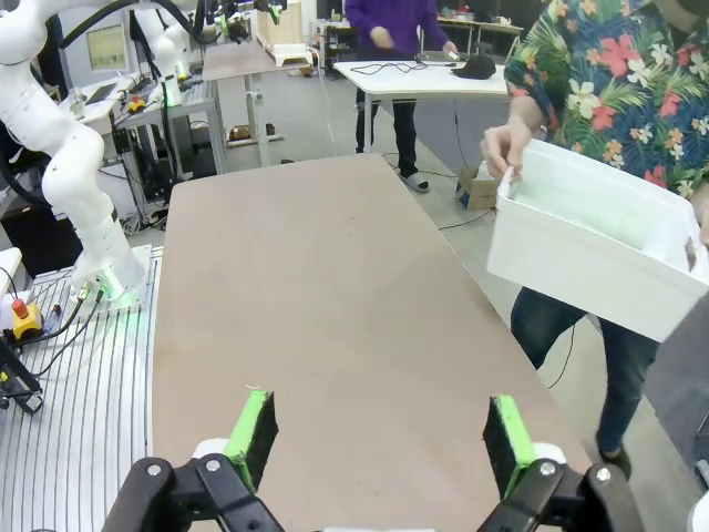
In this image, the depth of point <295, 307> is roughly 0.700 m.
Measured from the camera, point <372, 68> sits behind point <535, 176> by 1.329 m.
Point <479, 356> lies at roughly 0.622 m from the camera.
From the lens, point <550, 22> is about 0.593 m away.
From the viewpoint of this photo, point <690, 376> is 1.538 m away.
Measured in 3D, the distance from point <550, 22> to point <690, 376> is 1.981 m.
